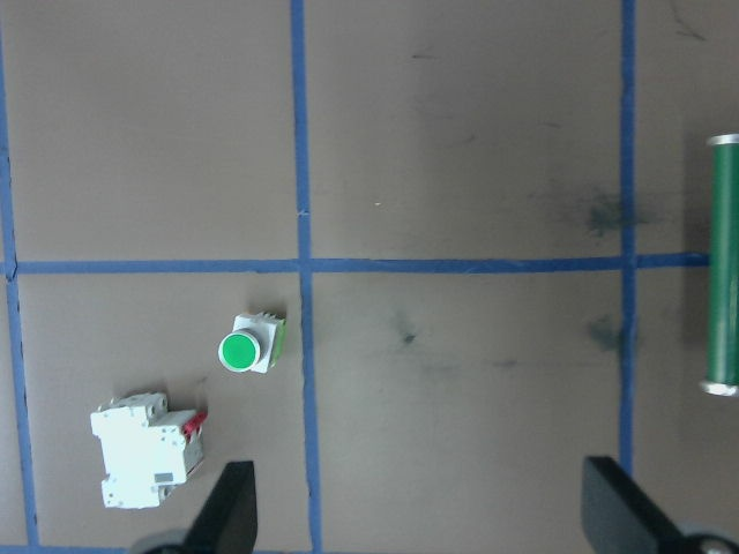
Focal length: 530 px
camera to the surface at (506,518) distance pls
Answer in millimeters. 402 millimeters from the camera.
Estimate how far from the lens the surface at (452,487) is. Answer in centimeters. Estimated at 40.1 centimeters.
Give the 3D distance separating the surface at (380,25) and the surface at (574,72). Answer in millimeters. 138 millimeters
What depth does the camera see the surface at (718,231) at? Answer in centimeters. Roughly 36.2 centimeters.
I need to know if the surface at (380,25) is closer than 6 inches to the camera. No
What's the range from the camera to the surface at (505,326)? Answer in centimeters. The surface at (505,326) sits about 38.9 centimeters away.
